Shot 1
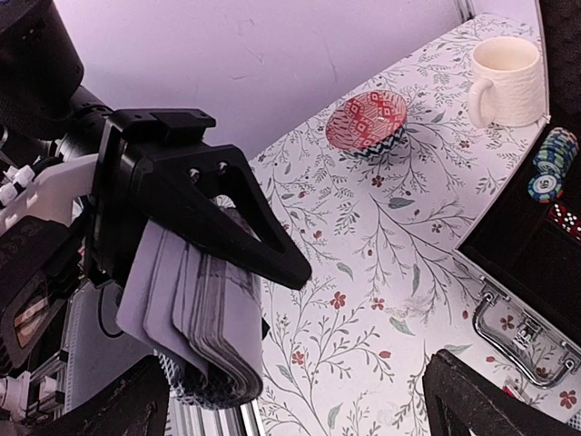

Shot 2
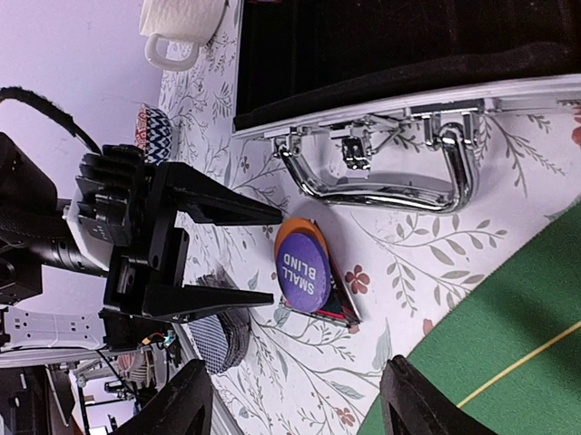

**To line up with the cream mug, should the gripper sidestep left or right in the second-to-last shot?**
right

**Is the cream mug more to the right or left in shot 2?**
left

